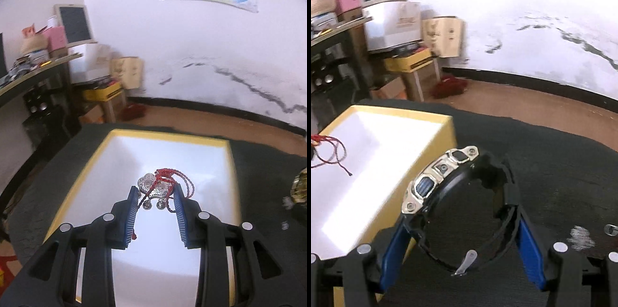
how far apart the box @ (360, 175) and the dark cloth @ (590, 175)
(in cm)
Answer:
44.3 centimeters
How far away does the spot at pixel (537, 267) sit from the point where this was shot (cm)?
Answer:
6.7 centimeters
Which sits further from the lens, the box @ (360, 175) or the dark cloth @ (590, 175)?
Answer:
the box
Work out how far the spot at pixel (428, 136) is from the camera's viewpoint. (in cm)
Answer:
32.0 centimeters
how far is it the spot at pixel (537, 267) to the spot at pixel (467, 68)
(in cm)
Answer:
174.9 centimeters
For the spot at pixel (467, 68) and the spot at pixel (535, 240), whose distance to the camera is larger?
Answer:
the spot at pixel (467, 68)
What's the straight distance from the spot at pixel (484, 269) over to the spot at pixel (505, 87) (cm)?
Answer:
151.3 centimeters
The spot at pixel (428, 136) is how far from the spot at pixel (535, 240) (cm)?
Answer:
26.6 centimeters
